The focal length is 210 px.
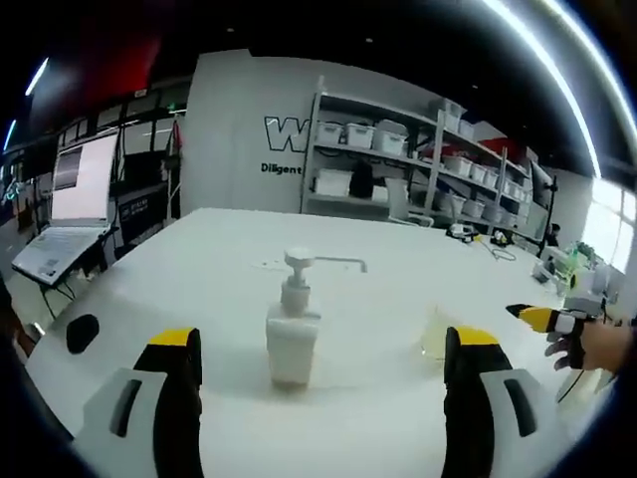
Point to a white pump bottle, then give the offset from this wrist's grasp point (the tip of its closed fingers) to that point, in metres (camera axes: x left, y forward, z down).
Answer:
(293, 334), offset (0.031, 0.089, 0.053)

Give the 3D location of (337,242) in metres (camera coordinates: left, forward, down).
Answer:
(-0.057, 0.831, 0.010)

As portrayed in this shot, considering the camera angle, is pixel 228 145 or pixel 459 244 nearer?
pixel 459 244

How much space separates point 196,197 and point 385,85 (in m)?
2.931

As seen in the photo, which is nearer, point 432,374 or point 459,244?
point 432,374

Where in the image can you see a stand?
(52, 295)

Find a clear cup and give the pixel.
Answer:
(436, 337)

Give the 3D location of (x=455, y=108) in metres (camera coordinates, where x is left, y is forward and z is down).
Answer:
(-1.683, 1.893, -1.681)

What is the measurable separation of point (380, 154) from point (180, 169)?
249.5 centimetres

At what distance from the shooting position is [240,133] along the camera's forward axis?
2215mm

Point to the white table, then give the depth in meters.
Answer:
[199, 289], 0.417 meters

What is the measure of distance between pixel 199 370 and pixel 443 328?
36.4 cm

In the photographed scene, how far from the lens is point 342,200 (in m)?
2.264

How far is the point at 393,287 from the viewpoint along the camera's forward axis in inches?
21.62

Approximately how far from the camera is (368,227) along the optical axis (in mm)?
1108

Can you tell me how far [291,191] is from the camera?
2.571 meters

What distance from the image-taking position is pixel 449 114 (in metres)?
1.928

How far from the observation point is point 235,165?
7.713 ft

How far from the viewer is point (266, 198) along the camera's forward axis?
2563 millimetres

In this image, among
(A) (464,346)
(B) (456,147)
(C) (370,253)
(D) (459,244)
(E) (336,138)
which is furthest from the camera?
(B) (456,147)

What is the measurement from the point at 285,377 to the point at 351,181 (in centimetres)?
242.9
